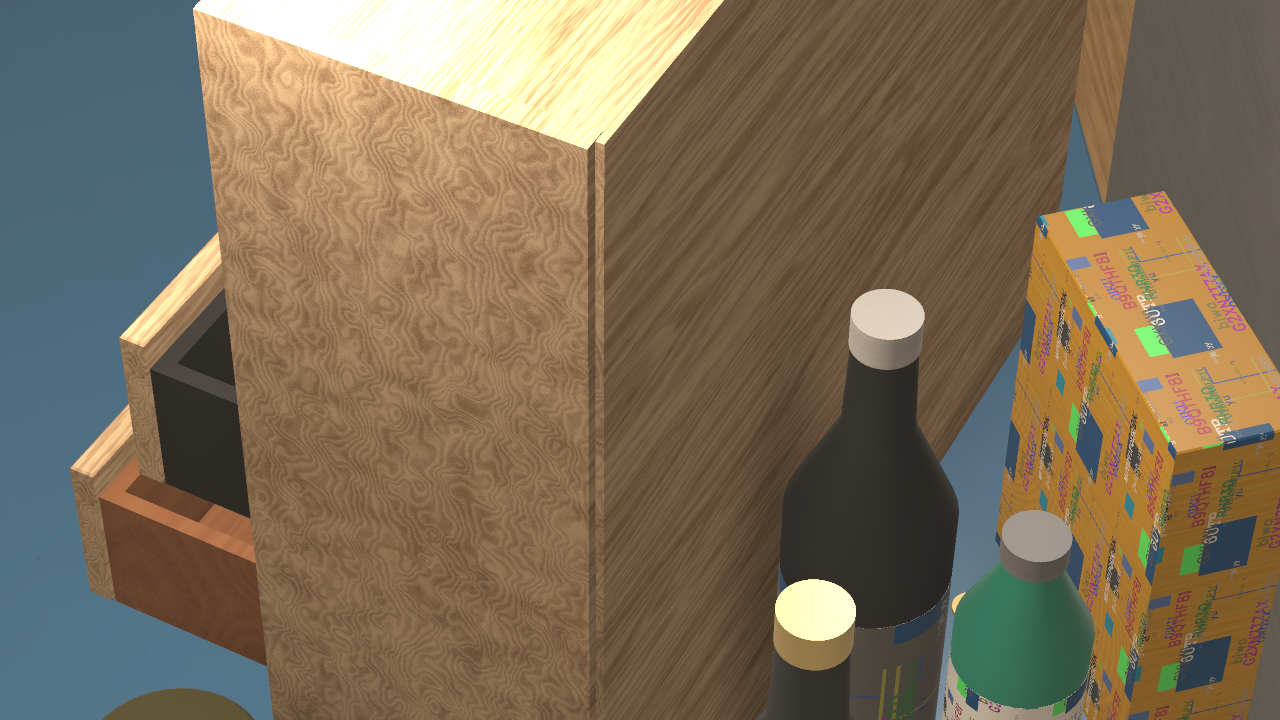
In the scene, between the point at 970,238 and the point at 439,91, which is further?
the point at 970,238

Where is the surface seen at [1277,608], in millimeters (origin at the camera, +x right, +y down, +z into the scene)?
(460, 179, 2308)

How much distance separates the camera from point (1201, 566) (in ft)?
4.642

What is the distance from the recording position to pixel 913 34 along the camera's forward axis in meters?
1.355

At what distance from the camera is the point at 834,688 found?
3.931ft

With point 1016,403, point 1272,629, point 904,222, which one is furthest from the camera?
point 1272,629

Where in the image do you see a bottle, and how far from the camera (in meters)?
[1022, 631], 1.371 meters

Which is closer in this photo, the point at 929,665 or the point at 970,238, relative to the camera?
the point at 929,665

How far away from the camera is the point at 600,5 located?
113.2 centimetres

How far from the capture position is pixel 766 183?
1246 mm

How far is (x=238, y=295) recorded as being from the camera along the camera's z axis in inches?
48.07

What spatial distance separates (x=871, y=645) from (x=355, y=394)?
0.286 meters

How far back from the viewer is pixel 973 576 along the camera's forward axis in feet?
5.248

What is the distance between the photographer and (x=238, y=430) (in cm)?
131.0

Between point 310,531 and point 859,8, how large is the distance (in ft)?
1.003

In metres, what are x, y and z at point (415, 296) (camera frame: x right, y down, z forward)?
(-0.082, -0.023, 1.169)

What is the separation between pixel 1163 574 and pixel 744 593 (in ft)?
0.606

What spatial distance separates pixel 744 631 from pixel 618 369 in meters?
0.297
